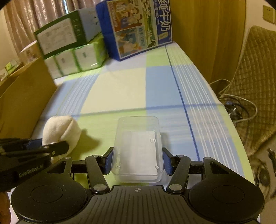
[request] I want the one farther from the camera, the cloth at <60, 129> or pixel <100, 24>.
[a] the cloth at <60, 129> [b] pixel <100, 24>
[reply] b
[request] Which one is farther, camera-wise: pixel <65, 122> or pixel <58, 102>?
[a] pixel <58, 102> [b] pixel <65, 122>
[reply] a
[request] Give me the depth of pixel <54, 84>.
[a] 36.4 cm [b] 56.1 cm
[reply] a
[request] Guess how far pixel <155, 114> is from the lens.
[a] 16.2 cm [b] 24.1 cm [c] 53.4 cm [d] 35.8 cm
[reply] b
[request] Which is the far one, pixel <131, 80> or pixel <171, 187>?
[a] pixel <171, 187> [b] pixel <131, 80>
[reply] b
[request] Roughly how far is pixel <155, 114> from pixel <131, 80> in the actual scene?
[a] 23.6 cm [b] 13.6 cm
[reply] b
